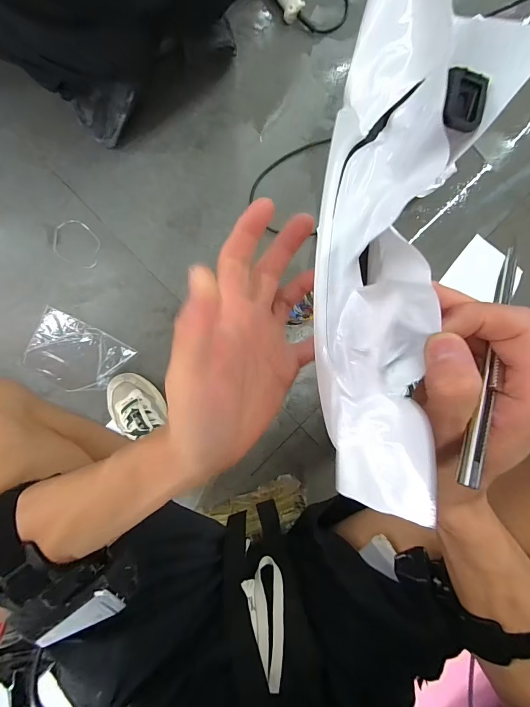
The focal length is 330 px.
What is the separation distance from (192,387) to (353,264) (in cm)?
11.1

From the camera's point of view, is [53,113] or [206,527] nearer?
[206,527]

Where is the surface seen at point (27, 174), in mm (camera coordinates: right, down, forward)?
(-507, -387, 697)

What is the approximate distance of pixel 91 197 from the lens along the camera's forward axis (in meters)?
0.706

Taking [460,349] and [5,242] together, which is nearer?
[460,349]

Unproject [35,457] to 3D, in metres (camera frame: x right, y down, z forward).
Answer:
(-0.191, 0.086, 0.282)

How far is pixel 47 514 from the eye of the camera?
21.5cm

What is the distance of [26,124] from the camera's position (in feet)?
2.197

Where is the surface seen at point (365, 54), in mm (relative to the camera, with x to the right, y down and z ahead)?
(45, -132, 137)

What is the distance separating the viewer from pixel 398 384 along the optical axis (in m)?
0.167

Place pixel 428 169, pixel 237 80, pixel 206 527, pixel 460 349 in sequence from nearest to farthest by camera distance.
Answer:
pixel 428 169 < pixel 460 349 < pixel 206 527 < pixel 237 80

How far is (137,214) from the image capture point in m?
0.742

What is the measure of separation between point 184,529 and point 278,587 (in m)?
0.150

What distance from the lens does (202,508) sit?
739 millimetres

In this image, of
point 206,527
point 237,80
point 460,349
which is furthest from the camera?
point 237,80

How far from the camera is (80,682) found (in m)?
0.336

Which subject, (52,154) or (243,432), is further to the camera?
(52,154)

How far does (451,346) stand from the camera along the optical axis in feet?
0.530

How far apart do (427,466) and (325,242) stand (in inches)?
4.91

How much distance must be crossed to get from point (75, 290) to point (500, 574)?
0.816 m

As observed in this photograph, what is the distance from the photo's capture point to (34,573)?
21.4 centimetres

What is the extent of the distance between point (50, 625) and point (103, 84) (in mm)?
712

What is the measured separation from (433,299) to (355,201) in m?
0.066
